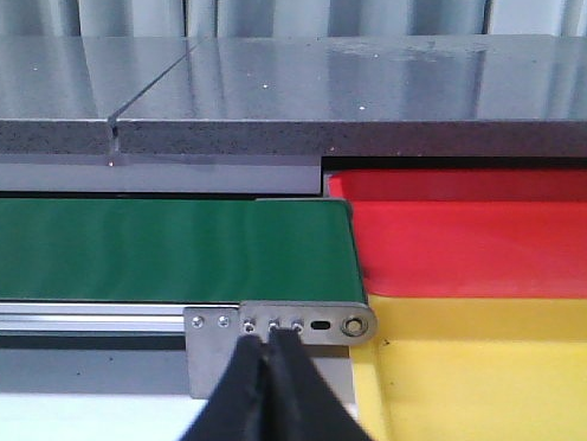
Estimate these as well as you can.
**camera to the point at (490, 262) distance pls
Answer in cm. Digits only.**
52.2

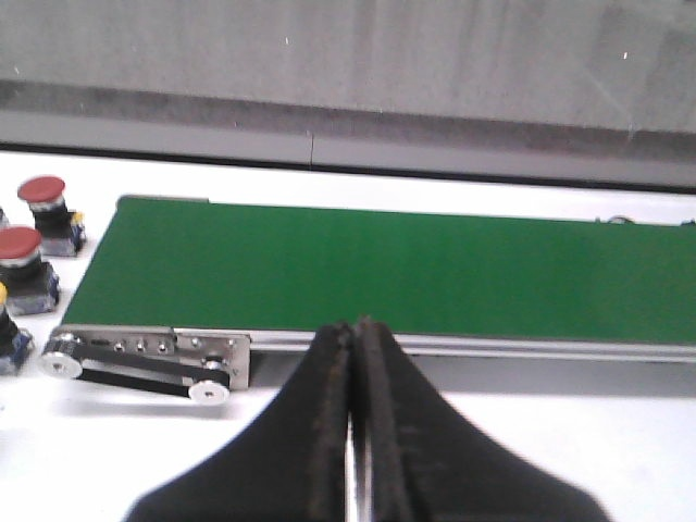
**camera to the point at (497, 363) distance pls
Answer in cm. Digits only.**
46.0

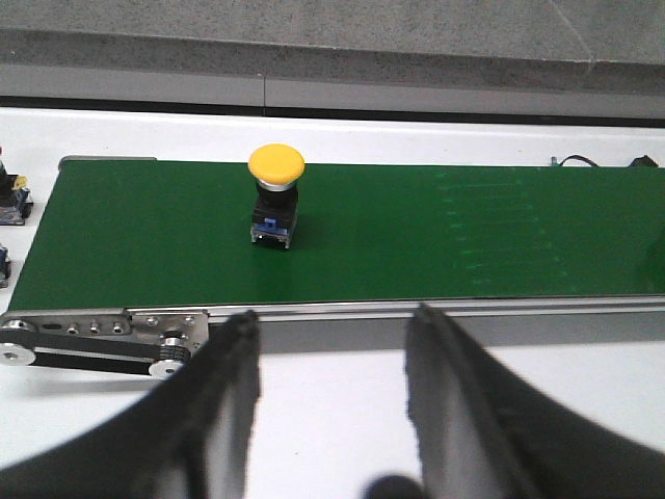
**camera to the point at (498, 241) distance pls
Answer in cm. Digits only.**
41.8

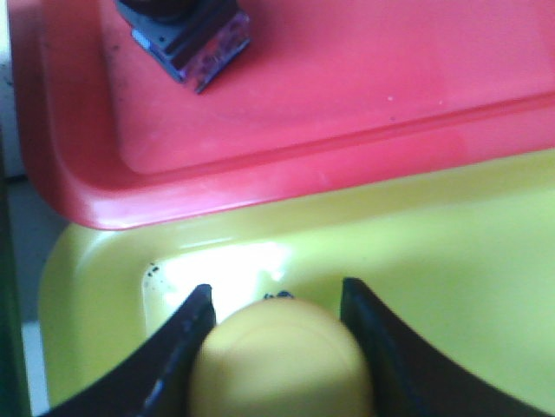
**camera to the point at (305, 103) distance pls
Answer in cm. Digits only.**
17.7

